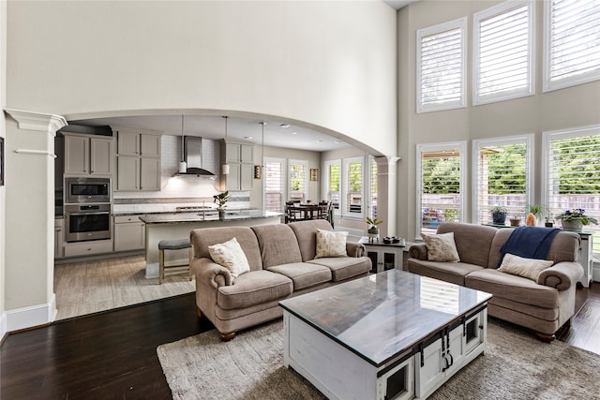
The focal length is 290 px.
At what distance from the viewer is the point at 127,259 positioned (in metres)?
5.67

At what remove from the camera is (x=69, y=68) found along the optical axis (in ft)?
9.53

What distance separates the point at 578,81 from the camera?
414cm

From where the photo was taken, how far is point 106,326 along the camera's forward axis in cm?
284

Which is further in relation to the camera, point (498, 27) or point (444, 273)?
point (498, 27)

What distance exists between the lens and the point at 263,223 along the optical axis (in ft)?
18.7

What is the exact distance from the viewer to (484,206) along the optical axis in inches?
202

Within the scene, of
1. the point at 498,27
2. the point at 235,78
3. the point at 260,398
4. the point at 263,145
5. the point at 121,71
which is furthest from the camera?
the point at 263,145

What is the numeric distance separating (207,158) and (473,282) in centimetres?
661

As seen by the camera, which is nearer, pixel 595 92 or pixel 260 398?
pixel 260 398

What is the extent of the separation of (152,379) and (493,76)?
20.8ft

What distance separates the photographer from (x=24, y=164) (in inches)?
108

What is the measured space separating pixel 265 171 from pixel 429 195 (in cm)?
467

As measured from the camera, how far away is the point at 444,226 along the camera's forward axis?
4.16m

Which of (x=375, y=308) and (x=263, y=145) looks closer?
(x=375, y=308)

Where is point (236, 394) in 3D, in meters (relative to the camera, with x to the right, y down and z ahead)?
(-0.42, 1.30, 1.91)

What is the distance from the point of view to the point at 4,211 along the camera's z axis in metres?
2.65

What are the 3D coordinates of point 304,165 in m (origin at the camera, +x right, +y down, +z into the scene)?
(0.14, -1.13, 9.27)

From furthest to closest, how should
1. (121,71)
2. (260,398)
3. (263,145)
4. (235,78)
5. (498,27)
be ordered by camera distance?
(263,145) > (498,27) > (235,78) > (121,71) > (260,398)

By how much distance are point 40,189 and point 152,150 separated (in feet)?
12.5

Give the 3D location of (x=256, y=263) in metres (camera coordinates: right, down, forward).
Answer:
(-0.52, 0.76, 3.38)

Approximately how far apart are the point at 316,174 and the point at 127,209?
18.0 ft

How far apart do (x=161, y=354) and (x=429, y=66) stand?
633 cm
